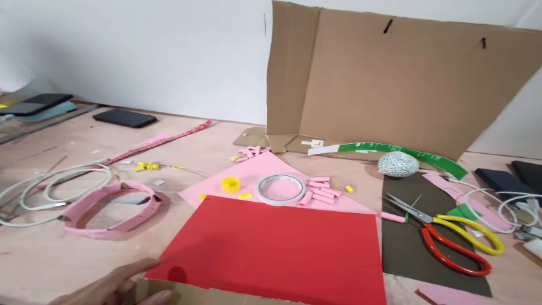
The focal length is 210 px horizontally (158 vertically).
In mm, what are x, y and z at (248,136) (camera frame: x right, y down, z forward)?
(-55, -54, 579)

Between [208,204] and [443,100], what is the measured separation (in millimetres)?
534

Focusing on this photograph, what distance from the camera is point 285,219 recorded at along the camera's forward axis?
332 millimetres

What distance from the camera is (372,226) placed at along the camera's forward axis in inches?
11.91

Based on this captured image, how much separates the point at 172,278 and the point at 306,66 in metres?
0.53

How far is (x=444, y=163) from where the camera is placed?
1.424 feet

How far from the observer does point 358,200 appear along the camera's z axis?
1.208ft

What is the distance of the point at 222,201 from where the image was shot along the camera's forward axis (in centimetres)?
38.6

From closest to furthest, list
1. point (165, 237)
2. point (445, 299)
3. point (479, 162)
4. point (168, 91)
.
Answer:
1. point (445, 299)
2. point (165, 237)
3. point (479, 162)
4. point (168, 91)

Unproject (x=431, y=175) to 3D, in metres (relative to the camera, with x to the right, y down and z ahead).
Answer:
(0.365, 0.068, 0.429)

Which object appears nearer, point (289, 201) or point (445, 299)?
point (445, 299)

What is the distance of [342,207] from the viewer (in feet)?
1.14

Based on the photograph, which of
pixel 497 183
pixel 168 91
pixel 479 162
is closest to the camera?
pixel 497 183

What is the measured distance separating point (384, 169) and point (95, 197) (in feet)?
1.76

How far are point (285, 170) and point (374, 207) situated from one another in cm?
20.0

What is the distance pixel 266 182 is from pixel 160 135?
0.35 metres

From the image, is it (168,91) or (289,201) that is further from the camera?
(168,91)

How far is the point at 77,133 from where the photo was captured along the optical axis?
0.62m

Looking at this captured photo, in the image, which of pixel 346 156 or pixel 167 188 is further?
pixel 346 156

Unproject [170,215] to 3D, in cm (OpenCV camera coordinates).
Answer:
(-16.4, 14.0, 36.2)

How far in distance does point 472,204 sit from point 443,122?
0.783 feet

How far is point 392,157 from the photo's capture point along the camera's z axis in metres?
0.41

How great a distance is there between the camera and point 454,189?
0.39 meters
